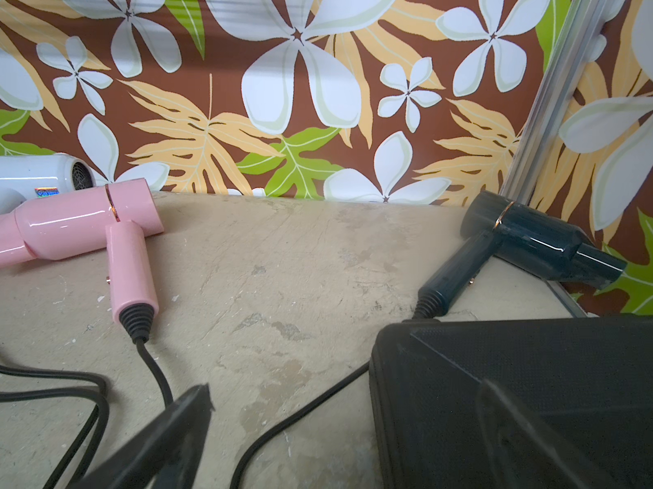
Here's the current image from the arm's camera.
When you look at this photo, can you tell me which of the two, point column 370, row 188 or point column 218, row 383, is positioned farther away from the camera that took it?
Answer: Point column 370, row 188
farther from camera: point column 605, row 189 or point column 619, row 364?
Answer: Point column 605, row 189
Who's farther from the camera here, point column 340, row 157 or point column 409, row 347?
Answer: Point column 340, row 157
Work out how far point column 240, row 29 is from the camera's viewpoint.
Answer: 396 mm
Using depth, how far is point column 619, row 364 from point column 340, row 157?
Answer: 415 mm
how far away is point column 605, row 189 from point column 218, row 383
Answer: 470 mm
